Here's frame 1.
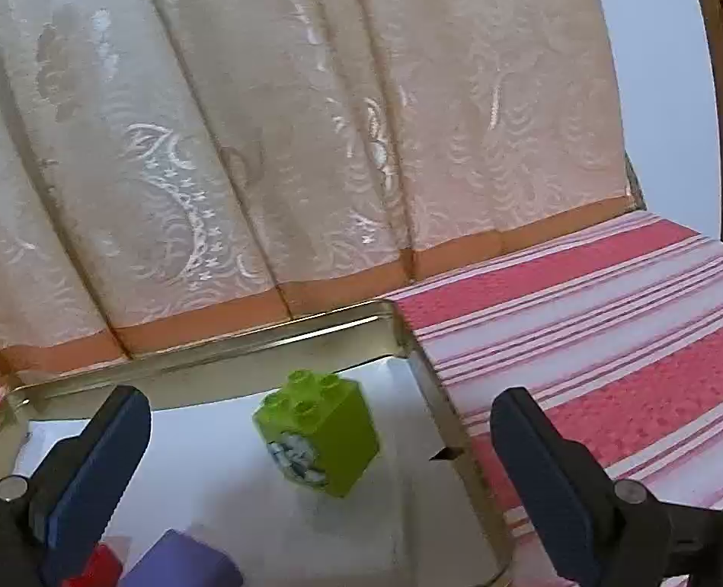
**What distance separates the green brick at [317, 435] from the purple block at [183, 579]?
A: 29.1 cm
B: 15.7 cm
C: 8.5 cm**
C

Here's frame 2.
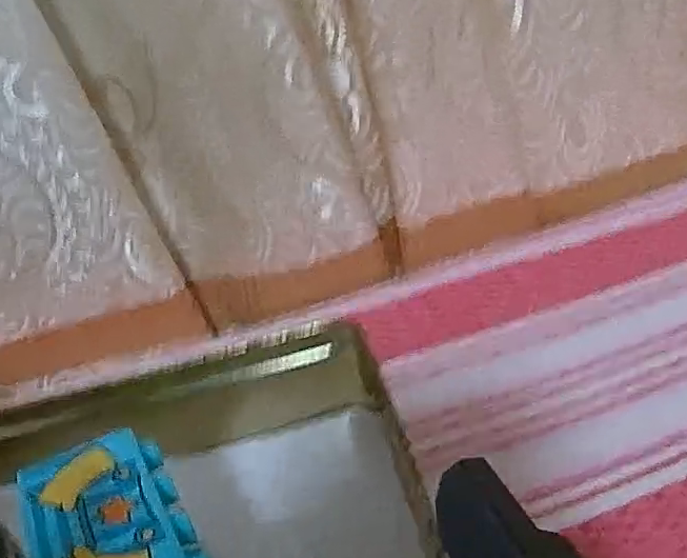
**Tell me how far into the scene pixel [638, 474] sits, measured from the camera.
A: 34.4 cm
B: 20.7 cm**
B

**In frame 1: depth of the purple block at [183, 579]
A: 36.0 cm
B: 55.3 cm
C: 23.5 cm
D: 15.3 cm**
D

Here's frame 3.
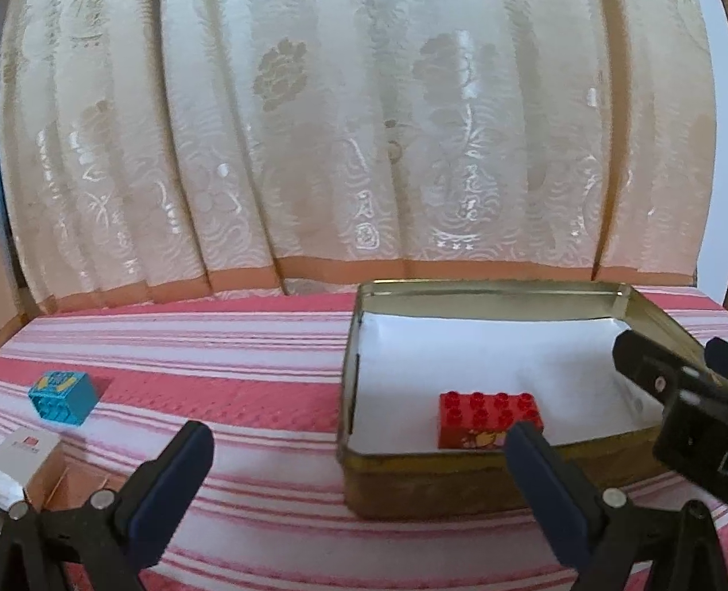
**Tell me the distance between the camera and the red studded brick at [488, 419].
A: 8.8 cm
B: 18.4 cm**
B

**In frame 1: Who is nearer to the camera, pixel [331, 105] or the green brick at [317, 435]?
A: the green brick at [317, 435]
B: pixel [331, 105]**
A

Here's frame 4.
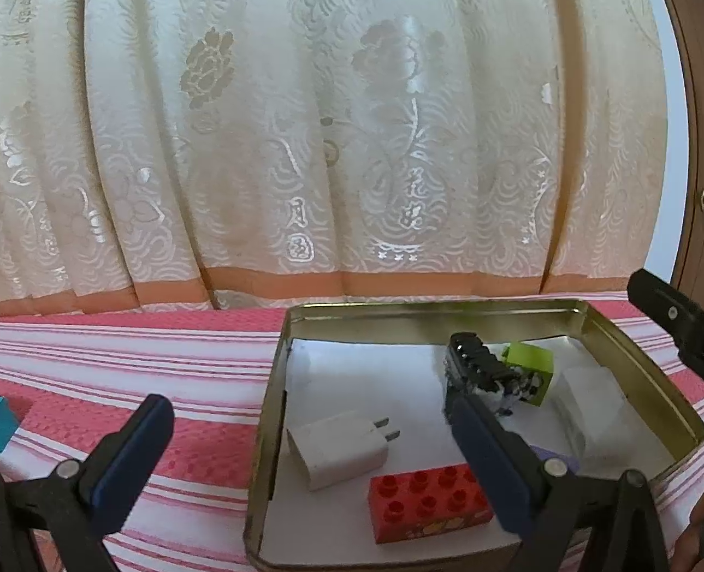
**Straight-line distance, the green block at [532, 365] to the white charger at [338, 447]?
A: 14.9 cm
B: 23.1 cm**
A

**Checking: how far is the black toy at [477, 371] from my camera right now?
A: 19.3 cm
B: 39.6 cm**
A

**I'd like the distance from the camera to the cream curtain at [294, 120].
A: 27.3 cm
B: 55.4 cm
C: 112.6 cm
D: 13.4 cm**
A

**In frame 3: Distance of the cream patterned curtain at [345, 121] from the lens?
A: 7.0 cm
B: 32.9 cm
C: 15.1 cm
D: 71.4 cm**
B

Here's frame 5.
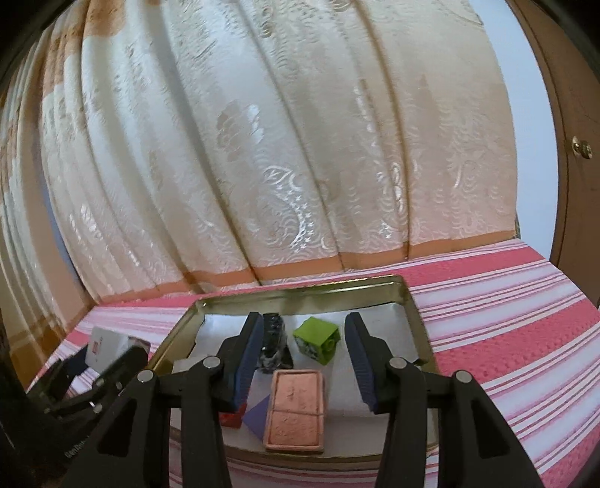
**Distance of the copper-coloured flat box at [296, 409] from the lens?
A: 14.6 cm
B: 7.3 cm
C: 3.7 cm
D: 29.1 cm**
A

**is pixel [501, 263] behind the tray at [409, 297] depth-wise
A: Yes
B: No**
A

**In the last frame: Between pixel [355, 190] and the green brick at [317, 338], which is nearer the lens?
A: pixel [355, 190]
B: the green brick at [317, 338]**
B

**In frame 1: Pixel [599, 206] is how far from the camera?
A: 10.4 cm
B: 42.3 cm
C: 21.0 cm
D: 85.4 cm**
B

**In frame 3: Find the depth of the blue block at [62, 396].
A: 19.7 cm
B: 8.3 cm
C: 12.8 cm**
A

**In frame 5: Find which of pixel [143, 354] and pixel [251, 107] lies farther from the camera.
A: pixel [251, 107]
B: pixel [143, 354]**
A

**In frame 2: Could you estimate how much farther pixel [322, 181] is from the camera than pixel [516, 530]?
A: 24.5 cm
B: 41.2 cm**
A

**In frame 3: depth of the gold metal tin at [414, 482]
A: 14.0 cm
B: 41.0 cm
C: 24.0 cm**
A

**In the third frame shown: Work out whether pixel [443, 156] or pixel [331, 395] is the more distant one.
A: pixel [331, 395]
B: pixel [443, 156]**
B

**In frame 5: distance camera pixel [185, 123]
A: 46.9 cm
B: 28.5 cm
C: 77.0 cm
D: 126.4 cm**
B

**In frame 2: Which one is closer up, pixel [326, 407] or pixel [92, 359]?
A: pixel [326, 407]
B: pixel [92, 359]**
A

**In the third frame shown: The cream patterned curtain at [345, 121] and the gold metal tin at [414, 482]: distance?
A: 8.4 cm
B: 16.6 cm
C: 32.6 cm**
C

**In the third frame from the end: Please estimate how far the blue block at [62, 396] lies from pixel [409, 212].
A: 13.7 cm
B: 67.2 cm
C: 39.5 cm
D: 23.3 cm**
C

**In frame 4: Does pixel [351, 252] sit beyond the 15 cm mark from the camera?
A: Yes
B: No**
A

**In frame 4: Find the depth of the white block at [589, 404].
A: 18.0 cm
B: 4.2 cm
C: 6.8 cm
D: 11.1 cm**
A

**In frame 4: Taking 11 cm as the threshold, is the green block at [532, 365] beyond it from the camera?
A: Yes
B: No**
A

